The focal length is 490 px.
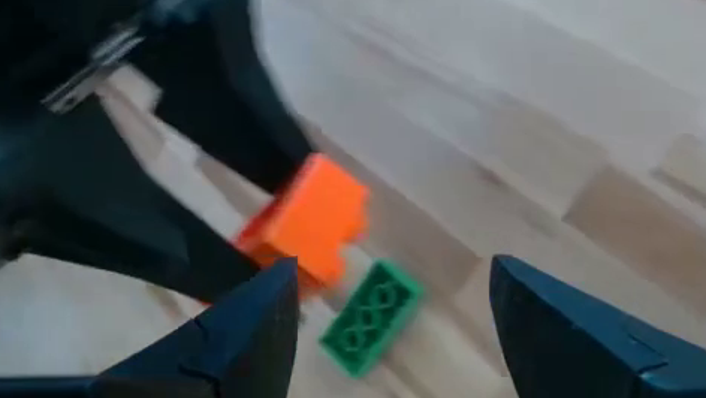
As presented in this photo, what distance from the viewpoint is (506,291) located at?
0.096 m

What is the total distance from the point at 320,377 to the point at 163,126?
251mm

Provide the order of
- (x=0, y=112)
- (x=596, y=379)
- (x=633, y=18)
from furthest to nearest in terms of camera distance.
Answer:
(x=633, y=18)
(x=0, y=112)
(x=596, y=379)

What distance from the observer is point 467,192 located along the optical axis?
0.962ft

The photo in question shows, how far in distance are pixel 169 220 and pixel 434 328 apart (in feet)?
0.631

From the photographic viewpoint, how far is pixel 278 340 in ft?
0.279

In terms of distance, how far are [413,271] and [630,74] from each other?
0.166m

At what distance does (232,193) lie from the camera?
37.1cm

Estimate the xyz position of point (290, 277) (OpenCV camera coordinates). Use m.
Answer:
(-0.012, 0.015, 0.095)

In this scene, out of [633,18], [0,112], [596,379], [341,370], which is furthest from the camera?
[341,370]

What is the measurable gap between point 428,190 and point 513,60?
0.094 m

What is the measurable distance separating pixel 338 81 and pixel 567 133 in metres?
0.158

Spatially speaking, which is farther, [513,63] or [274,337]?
[513,63]

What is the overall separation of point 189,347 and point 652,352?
6.2 cm

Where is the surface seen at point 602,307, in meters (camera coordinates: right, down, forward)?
(0.040, 0.018, 0.079)

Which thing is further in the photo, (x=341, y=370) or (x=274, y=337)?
(x=341, y=370)

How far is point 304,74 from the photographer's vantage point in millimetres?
361

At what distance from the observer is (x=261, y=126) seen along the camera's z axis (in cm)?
16.6

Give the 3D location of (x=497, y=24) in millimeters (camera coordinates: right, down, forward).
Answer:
(90, -109, 302)

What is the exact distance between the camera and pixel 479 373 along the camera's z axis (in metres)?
0.273

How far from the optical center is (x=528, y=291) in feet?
0.283

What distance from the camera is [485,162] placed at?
11.46 inches

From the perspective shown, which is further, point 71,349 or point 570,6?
point 71,349
